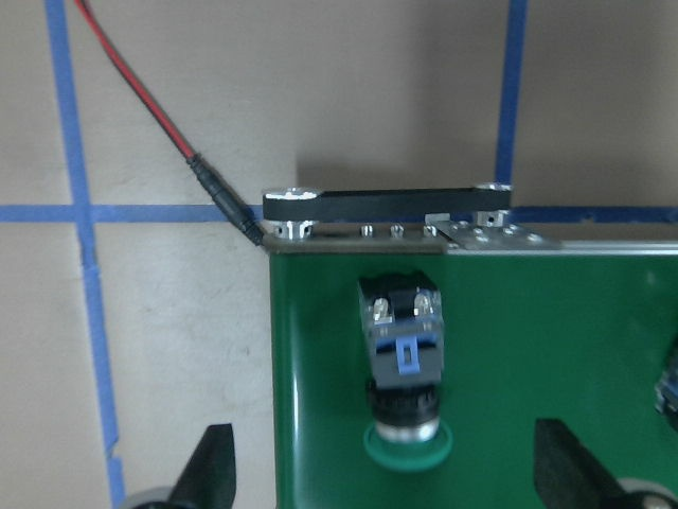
Judging by depth only, is the spot at [68, 192] nearer to the viewer than the spot at [351, 309]? nope
If I drew a straight line from the spot at [351, 309] to the spot at [626, 416], how long would it be in centimetres? Just the number. 15.1
i need the depth for the spot at [326, 112]
Use centimetres. Just the number. 27.0
What depth does the camera see the spot at [600, 470] at in centimetres? Just the number. 11.4
